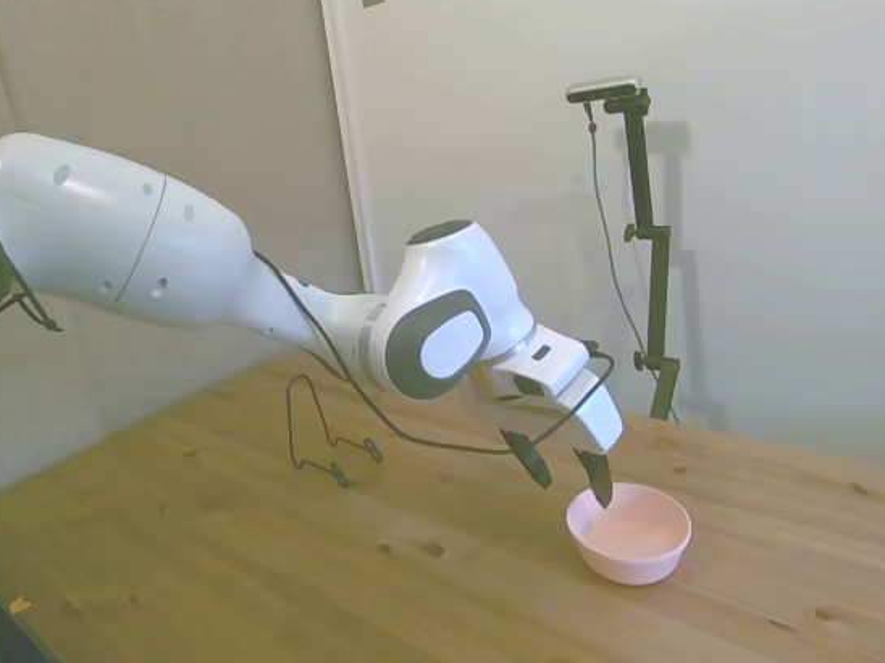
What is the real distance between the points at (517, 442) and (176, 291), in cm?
44.7
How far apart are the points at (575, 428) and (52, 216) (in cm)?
47.6
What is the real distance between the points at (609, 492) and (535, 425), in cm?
10.9
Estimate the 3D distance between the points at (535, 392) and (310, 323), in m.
0.22
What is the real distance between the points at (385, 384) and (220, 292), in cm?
18.2
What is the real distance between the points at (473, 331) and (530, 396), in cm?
10.3
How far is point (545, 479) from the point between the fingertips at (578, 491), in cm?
4.2
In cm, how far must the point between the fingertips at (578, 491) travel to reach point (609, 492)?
5.2
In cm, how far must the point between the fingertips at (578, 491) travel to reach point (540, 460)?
5.3
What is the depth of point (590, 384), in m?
0.59
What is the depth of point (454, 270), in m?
0.58
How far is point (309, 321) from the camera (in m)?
0.62
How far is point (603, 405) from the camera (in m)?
0.59
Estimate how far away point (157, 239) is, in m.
0.42
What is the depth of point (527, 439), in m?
0.73
